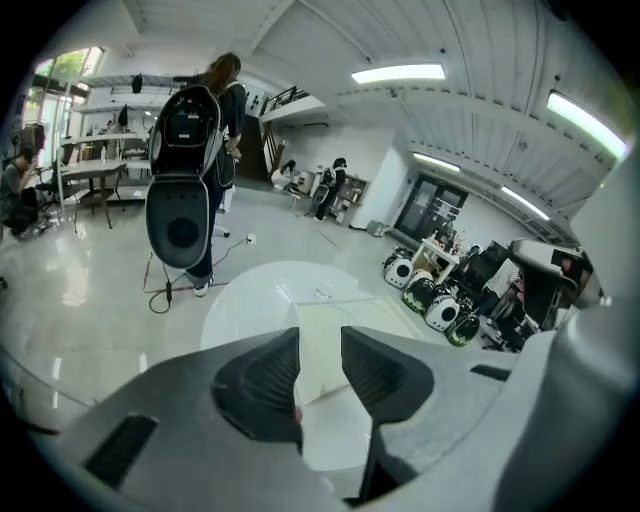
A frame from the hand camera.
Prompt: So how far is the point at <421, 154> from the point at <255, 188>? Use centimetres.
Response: approx. 412.3 centimetres

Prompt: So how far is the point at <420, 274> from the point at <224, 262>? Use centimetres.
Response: approx. 240.6 centimetres

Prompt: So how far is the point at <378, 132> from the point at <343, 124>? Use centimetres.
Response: approx. 125.9 centimetres

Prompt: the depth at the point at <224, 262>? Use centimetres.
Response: approx. 126.8 centimetres

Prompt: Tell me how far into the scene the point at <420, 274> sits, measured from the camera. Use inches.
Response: approx. 75.5 inches

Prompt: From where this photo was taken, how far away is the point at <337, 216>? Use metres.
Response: approx. 3.939 metres

